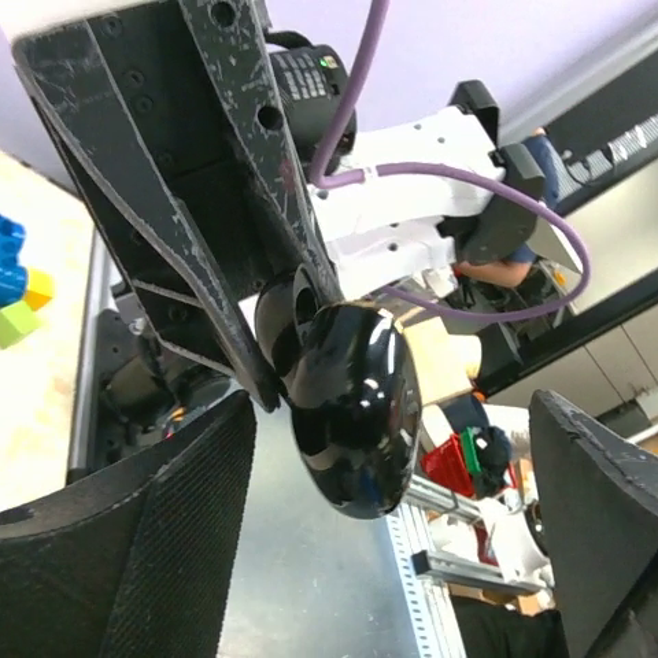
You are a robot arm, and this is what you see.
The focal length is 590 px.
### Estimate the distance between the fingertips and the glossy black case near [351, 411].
0.033 m

